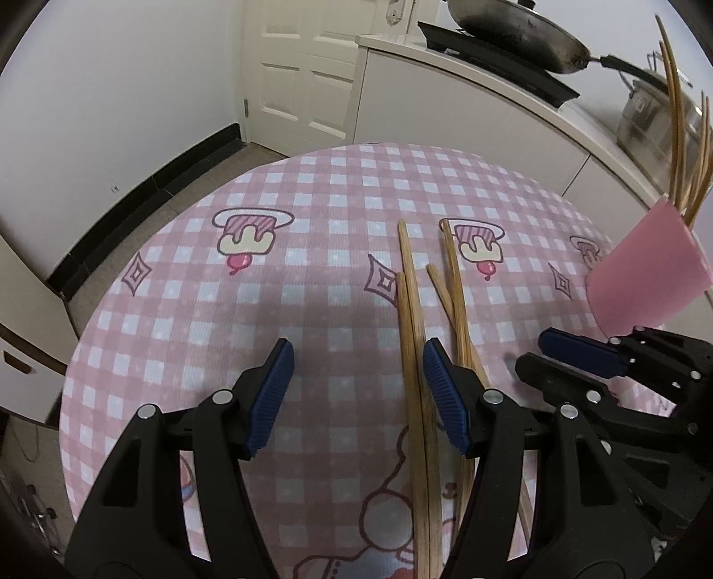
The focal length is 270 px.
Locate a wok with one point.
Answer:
(512, 31)

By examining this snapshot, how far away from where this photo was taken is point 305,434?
0.338 feet

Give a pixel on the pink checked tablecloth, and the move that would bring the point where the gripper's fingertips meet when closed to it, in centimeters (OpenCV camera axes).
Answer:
(267, 311), offset (-4.5, -1.6, 0.2)

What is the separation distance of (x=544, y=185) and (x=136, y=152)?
147.6 centimetres

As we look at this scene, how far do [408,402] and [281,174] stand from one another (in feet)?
0.569

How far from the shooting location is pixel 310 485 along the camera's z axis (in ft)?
0.295

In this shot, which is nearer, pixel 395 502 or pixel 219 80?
pixel 395 502

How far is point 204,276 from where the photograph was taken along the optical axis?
0.137 m

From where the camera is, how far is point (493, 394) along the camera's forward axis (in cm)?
7.5

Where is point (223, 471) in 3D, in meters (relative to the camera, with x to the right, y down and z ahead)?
(-0.031, 0.046, 0.046)

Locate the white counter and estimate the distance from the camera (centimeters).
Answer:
(468, 103), 32.2 centimeters

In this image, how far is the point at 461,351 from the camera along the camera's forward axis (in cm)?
12.9

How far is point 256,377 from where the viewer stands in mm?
87

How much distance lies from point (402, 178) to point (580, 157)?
1.012ft

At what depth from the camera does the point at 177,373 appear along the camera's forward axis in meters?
0.106

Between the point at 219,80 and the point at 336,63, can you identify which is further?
the point at 219,80

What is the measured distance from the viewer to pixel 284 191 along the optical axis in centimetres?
18.1

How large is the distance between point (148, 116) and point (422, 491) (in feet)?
4.784

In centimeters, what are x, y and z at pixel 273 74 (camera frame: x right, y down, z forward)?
(-38.8, -92.0, 97.4)

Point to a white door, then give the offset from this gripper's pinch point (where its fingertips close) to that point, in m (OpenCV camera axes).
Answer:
(303, 75), offset (-0.230, -0.872, 0.790)

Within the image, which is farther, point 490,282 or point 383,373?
point 490,282
